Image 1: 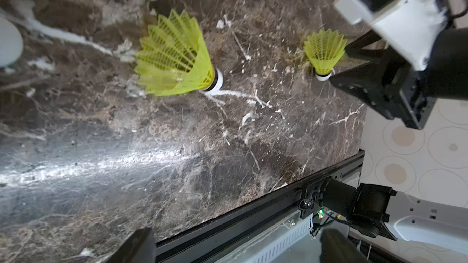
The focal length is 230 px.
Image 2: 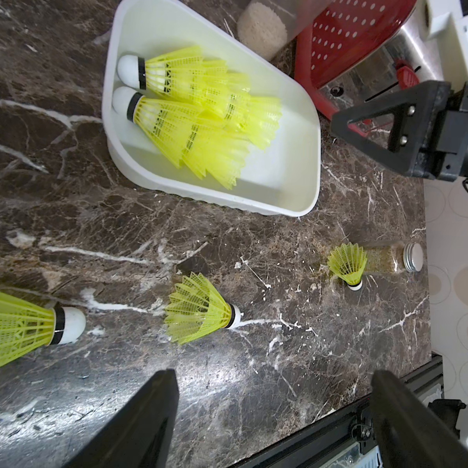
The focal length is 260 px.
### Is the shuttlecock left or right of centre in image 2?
right

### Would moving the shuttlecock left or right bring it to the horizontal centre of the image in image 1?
left

